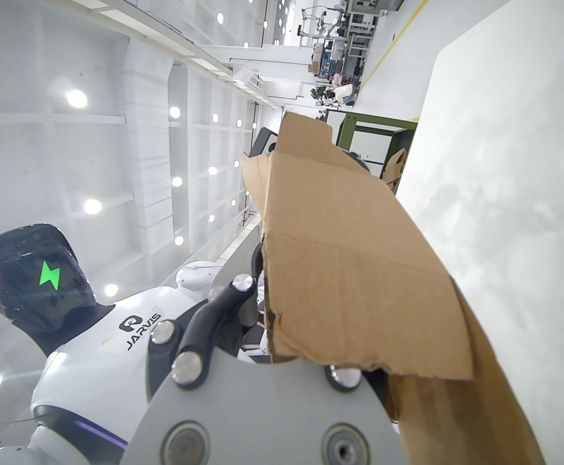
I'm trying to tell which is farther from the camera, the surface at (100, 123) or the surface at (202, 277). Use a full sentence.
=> In this photo, of the surface at (100, 123) and the surface at (202, 277), the more distant one is the surface at (100, 123).
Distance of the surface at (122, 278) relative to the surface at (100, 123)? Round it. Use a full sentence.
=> Between the surface at (100, 123) and the surface at (122, 278), the distance is 2.9 meters.
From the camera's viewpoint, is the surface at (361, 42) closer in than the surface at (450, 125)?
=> no
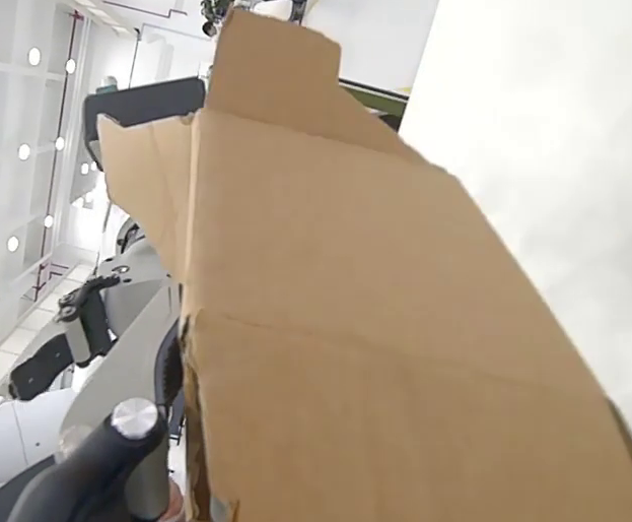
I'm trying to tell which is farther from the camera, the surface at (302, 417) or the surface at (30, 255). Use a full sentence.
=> In this photo, of the surface at (302, 417) and the surface at (30, 255), the more distant one is the surface at (30, 255).
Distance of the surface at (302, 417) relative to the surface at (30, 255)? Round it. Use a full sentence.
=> Between the surface at (30, 255) and the surface at (302, 417), the distance is 7.6 meters.
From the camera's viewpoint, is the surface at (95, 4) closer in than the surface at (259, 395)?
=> no
